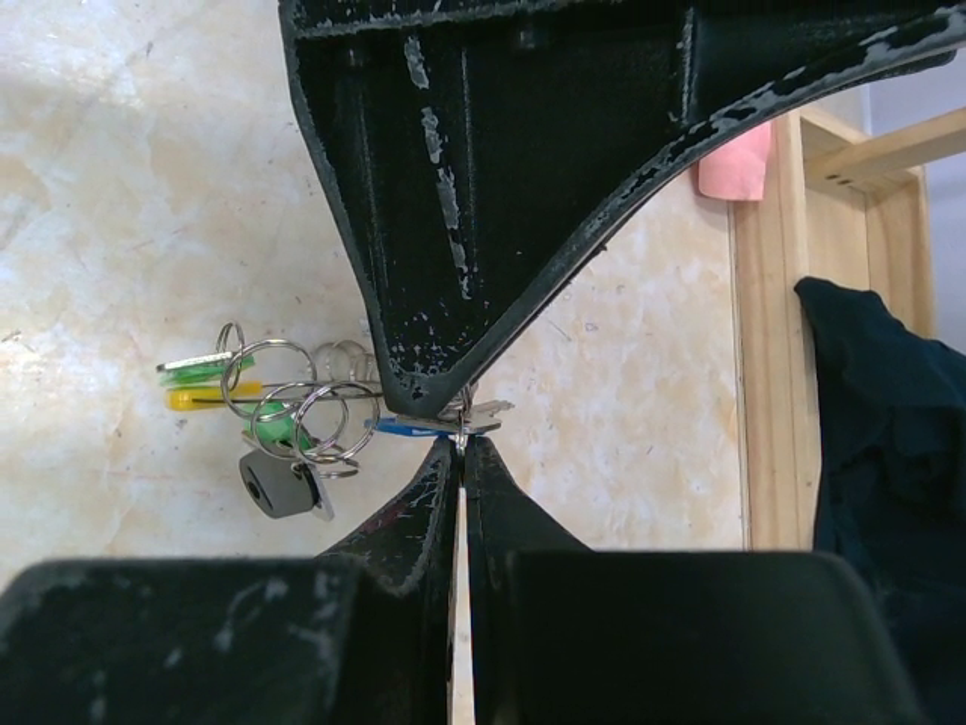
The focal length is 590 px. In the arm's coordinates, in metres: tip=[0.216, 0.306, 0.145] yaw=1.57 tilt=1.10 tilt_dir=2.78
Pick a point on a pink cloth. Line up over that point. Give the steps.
Pink cloth: pixel (732, 169)
Where the gripper would land: (294, 441)
Gap right in the picture ≈ 0.283 m
Gap up in the picture ≈ 0.186 m
Picture right, in the arm's axes = (cos(yaw), sin(yaw)) = (cos(1.57), sin(1.57)) = (0.001, 1.000)
Picture up, in the arm's axes = (-sin(yaw), cos(yaw)) = (-1.000, 0.001)
Move = gap right × picture right + gap up × picture up = 0.283 × (0.001, 1.000) + 0.186 × (-1.000, 0.001) = (-0.186, 0.283) m
Target = tip + move = (0.216, 0.306) + (-0.186, 0.283) = (0.030, 0.589) m
Length of the move = √((-0.186)² + 0.283²) = 0.339 m
Lined up already (within 0.02 m)? 0.339 ≥ 0.02, so no
